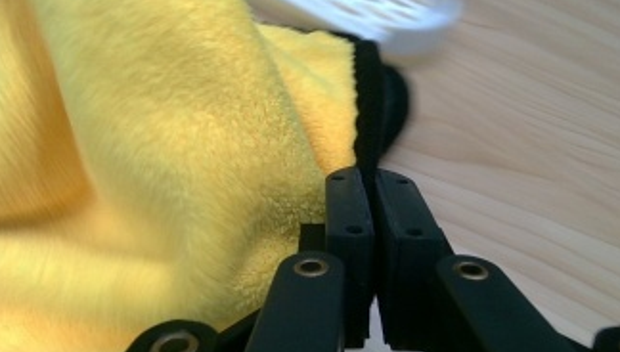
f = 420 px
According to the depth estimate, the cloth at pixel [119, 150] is 10.1cm from the camera.
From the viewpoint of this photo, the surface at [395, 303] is 7.7cm away.
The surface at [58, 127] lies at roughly 13.3cm from the camera.
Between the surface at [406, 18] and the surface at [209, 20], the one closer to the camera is the surface at [209, 20].
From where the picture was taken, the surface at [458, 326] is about 5.9cm away.
